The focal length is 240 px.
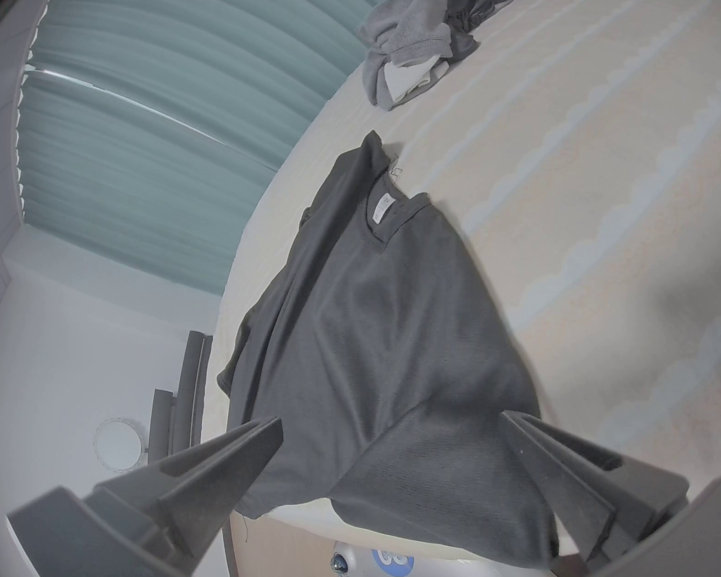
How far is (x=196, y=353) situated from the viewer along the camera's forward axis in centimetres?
208.3

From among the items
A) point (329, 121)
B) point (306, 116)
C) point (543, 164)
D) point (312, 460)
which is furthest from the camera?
point (306, 116)

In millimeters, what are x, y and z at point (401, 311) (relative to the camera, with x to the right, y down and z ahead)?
(31, 17, 176)

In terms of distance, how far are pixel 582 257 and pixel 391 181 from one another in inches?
8.08

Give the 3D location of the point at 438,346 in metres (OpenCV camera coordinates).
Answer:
(0.048, 0.036, 0.140)

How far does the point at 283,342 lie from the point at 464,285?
267 mm

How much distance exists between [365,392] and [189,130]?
1.889 m

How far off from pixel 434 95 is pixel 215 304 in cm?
279.4

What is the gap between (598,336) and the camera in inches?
2.96

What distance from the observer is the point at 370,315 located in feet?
0.660

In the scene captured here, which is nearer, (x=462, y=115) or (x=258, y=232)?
(x=462, y=115)

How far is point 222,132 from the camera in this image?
1278 millimetres

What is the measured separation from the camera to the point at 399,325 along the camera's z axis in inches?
6.82

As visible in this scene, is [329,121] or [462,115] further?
[329,121]

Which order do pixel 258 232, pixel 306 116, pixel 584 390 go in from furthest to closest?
1. pixel 306 116
2. pixel 258 232
3. pixel 584 390

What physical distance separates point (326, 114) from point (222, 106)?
2.885 feet

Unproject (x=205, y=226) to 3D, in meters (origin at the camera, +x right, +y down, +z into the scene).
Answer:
(-1.303, -0.526, 1.800)

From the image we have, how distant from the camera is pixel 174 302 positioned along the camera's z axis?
213.2cm

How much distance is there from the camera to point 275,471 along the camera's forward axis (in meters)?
0.242

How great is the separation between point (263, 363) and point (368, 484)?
0.975 ft

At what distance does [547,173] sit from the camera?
0.382 feet

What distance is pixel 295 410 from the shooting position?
248 mm

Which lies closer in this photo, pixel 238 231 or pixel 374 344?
pixel 374 344
